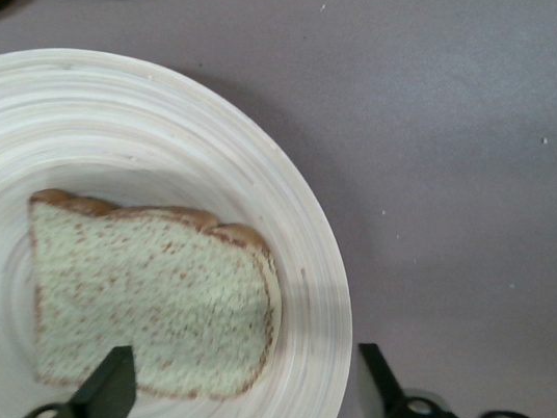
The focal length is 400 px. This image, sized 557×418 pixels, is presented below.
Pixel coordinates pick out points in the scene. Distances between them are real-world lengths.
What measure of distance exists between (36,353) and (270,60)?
20.7cm

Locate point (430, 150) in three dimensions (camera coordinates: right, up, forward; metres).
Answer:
(0.087, 0.034, 0.231)

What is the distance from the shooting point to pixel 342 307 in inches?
8.12

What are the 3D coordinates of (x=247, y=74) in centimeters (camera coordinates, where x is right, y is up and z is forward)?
(-1.7, 7.7, 22.8)

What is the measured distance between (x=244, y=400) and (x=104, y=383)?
12.7cm

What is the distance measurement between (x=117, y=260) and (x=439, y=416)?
0.543ft

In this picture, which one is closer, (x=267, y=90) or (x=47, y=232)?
(x=47, y=232)

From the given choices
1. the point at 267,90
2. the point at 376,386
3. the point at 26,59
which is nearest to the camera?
the point at 376,386

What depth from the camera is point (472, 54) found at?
0.727ft

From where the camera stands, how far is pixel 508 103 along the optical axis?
22.5 cm

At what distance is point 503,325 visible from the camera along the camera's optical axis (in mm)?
246

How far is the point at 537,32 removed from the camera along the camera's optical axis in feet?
0.72

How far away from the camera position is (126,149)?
0.678 feet

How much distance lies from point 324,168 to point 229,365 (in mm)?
122

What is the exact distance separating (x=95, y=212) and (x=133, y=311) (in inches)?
2.20

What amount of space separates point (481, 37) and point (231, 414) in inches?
10.09

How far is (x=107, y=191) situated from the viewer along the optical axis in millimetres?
218

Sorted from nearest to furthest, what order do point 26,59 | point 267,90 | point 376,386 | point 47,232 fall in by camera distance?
1. point 376,386
2. point 26,59
3. point 47,232
4. point 267,90

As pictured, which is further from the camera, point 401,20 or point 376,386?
point 401,20

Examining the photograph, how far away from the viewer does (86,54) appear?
0.18 metres

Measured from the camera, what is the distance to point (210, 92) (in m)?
0.19

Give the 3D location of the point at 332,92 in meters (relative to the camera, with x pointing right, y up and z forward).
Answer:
(0.030, 0.066, 0.228)
